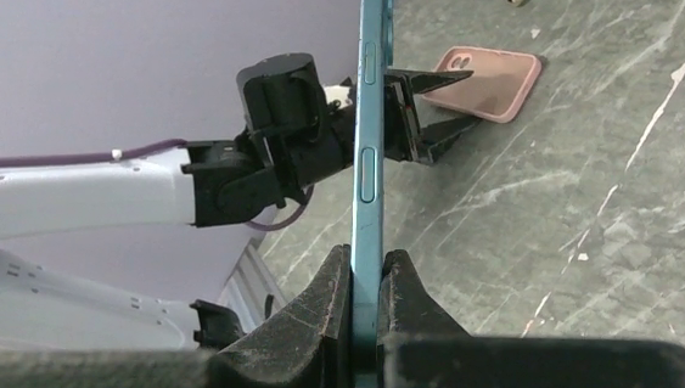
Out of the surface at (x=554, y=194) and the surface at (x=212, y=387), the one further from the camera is the surface at (x=554, y=194).
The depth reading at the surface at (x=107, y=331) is 50.3 centimeters.
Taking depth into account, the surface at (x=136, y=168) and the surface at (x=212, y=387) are 44.4 centimeters apart.
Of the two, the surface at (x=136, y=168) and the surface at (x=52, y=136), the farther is the surface at (x=52, y=136).
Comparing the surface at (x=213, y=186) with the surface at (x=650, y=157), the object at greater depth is the surface at (x=213, y=186).
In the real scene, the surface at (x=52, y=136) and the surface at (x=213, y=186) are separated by 37.9 centimeters, point to point.
